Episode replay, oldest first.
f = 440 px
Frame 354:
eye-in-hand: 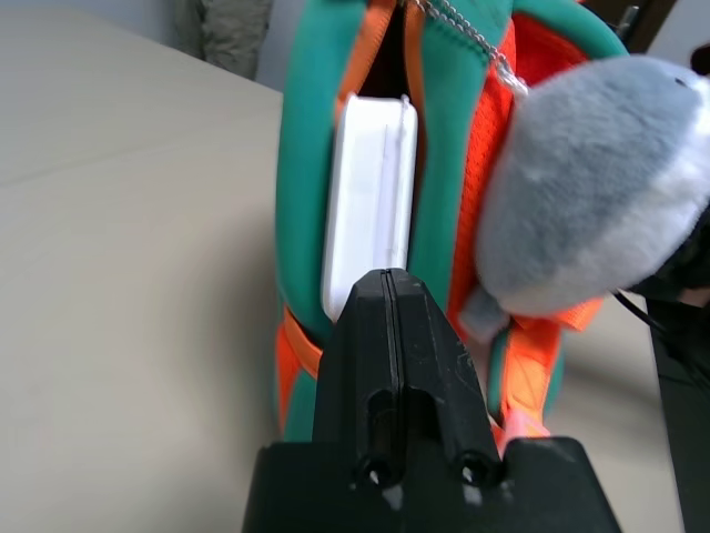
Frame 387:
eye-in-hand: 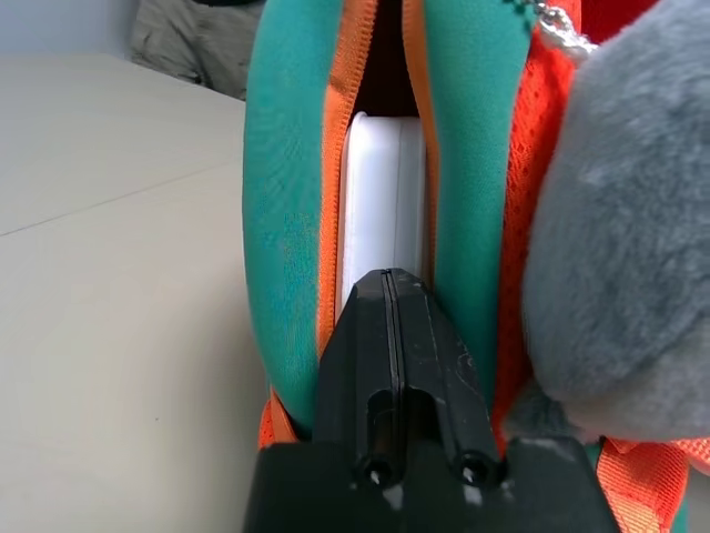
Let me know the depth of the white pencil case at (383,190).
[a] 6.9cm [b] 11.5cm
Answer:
[b]
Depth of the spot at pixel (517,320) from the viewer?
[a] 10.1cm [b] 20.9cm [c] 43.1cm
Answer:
[a]
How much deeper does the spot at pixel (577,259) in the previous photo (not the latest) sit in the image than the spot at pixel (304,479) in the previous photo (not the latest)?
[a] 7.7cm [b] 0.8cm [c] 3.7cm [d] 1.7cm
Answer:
[a]
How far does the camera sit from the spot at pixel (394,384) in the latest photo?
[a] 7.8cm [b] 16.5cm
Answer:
[a]
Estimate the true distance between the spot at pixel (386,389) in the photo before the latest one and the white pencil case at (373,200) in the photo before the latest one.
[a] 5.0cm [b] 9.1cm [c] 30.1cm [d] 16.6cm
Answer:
[b]
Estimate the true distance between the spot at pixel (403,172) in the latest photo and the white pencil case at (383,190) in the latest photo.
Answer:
0.7cm
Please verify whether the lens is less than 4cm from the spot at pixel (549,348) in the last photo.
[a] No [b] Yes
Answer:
[a]
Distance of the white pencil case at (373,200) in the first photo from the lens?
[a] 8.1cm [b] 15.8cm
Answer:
[b]
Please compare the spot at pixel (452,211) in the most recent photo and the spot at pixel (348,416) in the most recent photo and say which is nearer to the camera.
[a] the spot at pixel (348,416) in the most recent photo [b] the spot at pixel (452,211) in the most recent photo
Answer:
[a]
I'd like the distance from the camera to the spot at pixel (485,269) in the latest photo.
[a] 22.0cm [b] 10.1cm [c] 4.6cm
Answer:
[b]
